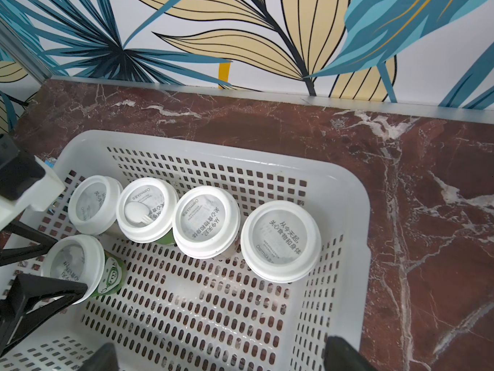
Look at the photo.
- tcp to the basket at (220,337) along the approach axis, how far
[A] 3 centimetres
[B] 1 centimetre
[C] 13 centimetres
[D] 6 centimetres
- C
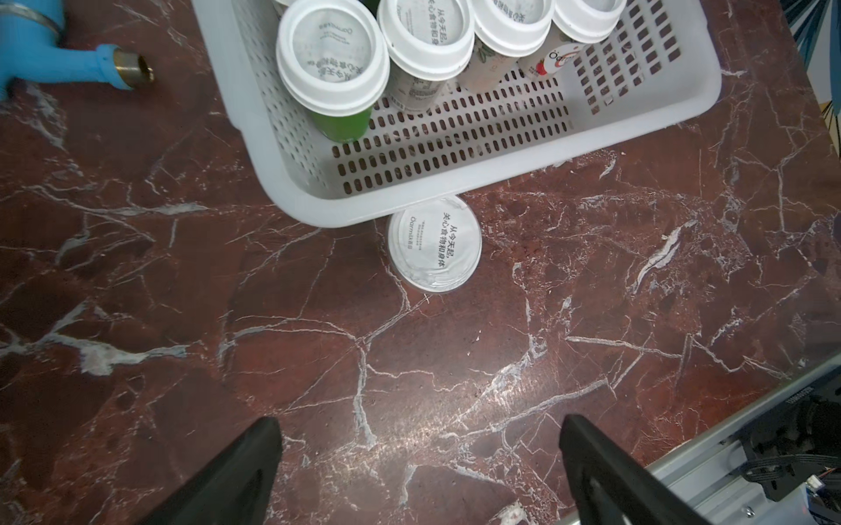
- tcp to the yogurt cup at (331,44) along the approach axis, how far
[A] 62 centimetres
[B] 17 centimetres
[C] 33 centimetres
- B
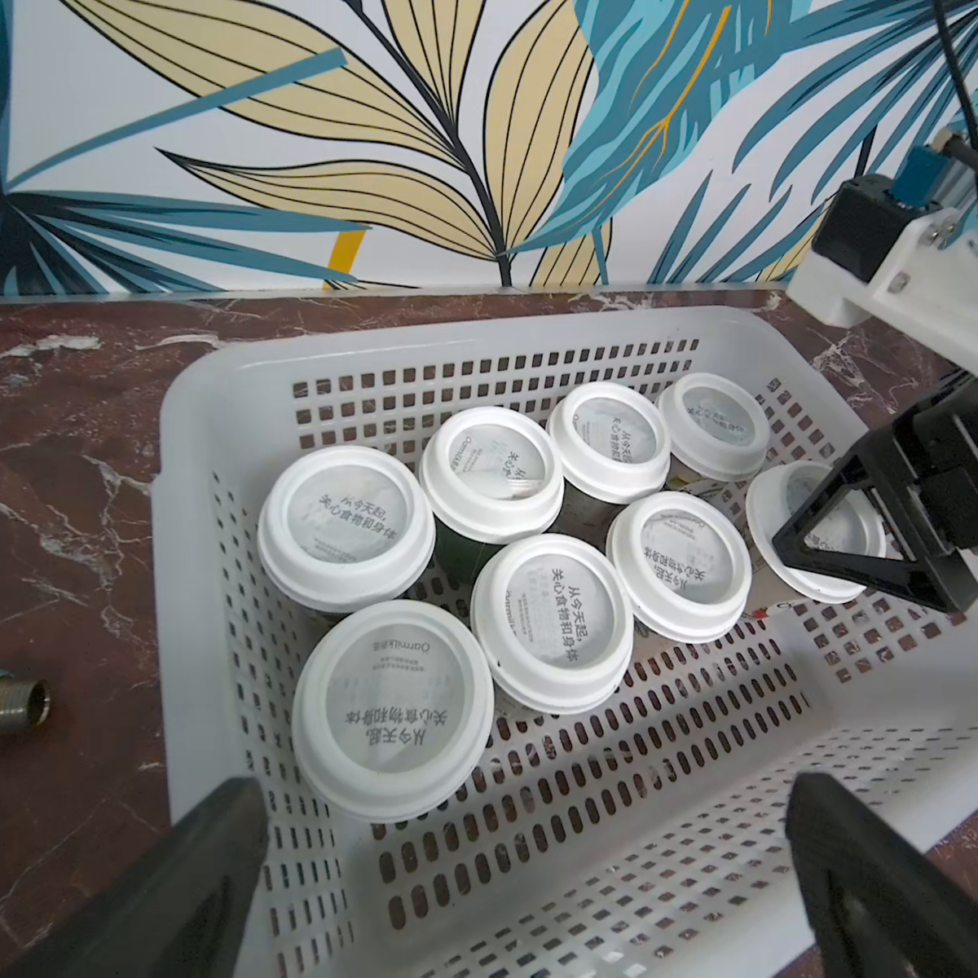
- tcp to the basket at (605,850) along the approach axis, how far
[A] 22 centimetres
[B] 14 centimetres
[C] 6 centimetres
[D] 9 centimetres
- D
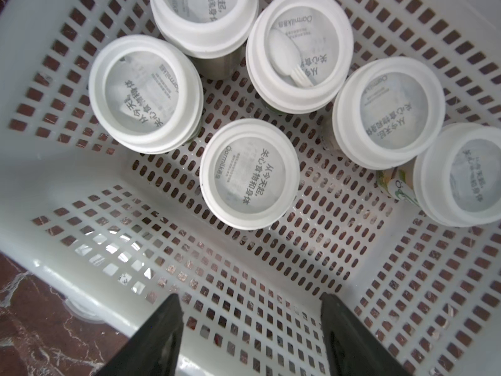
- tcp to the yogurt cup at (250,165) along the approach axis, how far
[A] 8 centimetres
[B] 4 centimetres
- A
